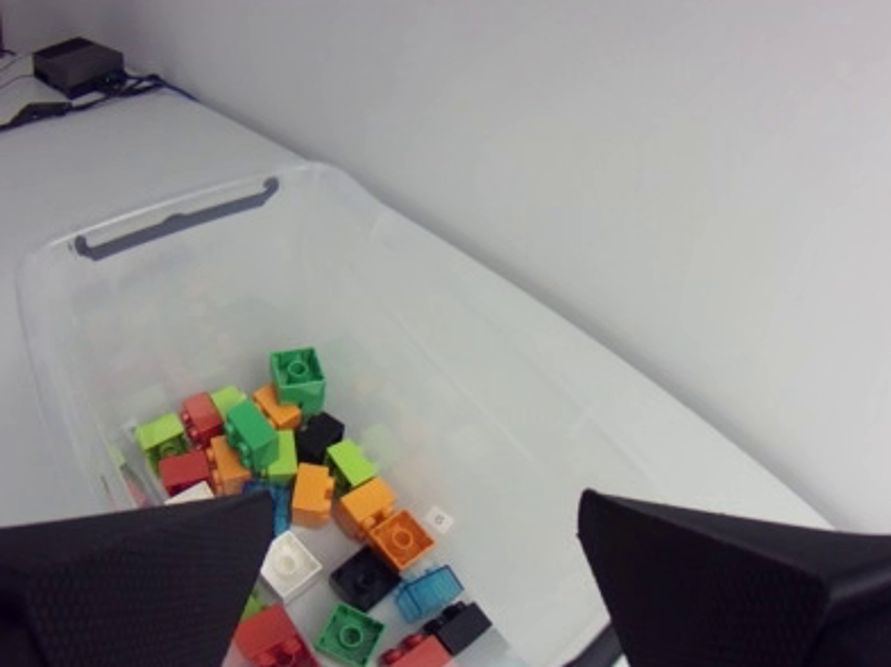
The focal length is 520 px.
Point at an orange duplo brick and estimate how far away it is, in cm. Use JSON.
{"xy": [314, 477], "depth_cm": 31.2}
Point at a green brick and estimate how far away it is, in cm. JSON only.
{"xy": [295, 364], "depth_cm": 34.2}
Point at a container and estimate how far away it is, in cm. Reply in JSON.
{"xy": [264, 264], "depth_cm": 30.4}
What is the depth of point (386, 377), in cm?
29.8
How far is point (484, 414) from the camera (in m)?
0.25
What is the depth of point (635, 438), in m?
0.44
